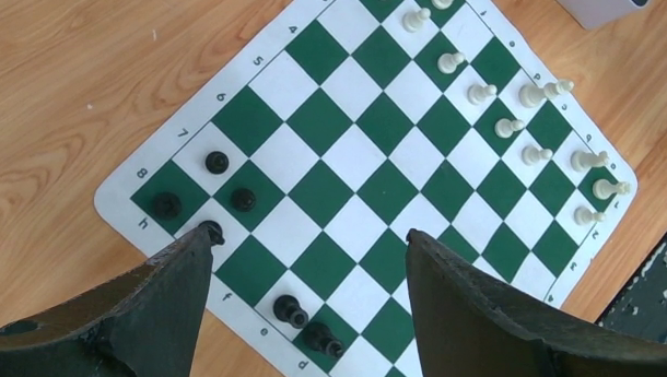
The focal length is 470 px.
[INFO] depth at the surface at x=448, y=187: 38.1 cm.
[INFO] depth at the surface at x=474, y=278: 10.6 cm.
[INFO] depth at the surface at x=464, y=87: 39.0 cm.
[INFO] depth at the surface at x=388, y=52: 36.8 cm.
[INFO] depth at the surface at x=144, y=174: 30.6 cm.
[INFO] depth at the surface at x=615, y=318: 43.7 cm.
